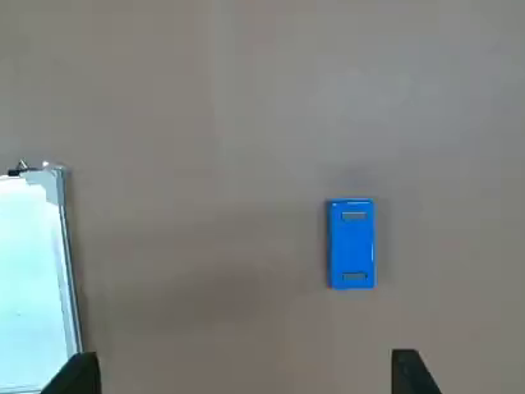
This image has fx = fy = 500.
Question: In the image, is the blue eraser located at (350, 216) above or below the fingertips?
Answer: above

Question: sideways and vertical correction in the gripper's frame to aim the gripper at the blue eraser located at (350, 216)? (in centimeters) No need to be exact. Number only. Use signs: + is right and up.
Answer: (+9, -4)

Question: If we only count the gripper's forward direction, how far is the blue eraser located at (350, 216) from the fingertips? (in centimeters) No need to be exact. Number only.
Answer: 43

